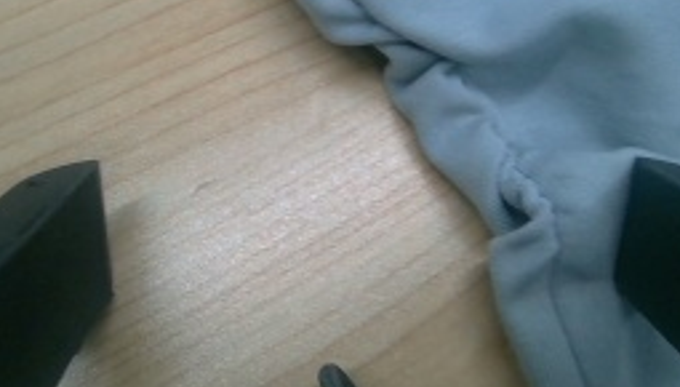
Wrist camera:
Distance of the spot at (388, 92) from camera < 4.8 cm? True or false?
false
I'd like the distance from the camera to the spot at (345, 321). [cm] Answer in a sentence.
Looking through the camera, the spot at (345, 321) is about 10.3 cm away.
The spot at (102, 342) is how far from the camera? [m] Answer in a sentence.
Looking through the camera, the spot at (102, 342) is about 0.098 m away.
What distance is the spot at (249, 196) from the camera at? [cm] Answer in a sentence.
In camera coordinates, the spot at (249, 196) has a depth of 10.7 cm.
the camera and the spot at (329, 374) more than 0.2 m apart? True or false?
false
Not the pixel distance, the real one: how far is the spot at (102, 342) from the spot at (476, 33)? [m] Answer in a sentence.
Going straight from the spot at (102, 342) to the spot at (476, 33) covers 0.082 m.
